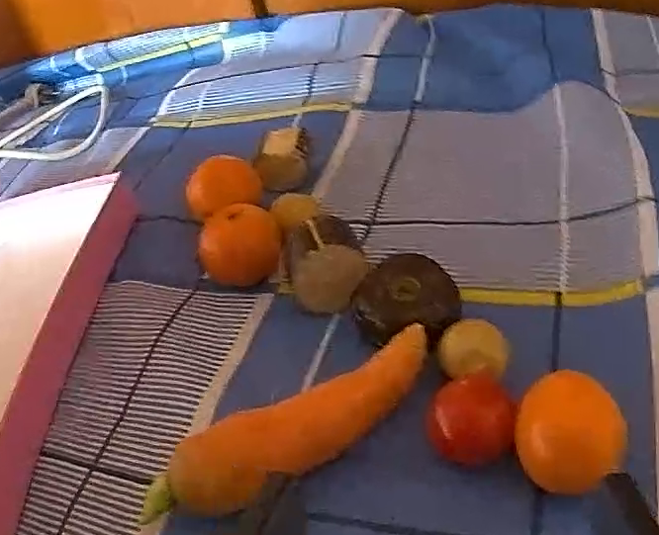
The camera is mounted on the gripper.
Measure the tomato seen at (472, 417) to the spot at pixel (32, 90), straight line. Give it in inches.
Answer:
about 25.0 in
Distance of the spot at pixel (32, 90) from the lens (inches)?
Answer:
about 24.3 in
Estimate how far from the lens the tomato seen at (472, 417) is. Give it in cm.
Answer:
about 18.3 cm
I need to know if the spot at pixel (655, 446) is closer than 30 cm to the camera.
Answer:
yes
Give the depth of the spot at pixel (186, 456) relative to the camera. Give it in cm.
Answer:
about 19.2 cm
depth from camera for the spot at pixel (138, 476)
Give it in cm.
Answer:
about 22.0 cm
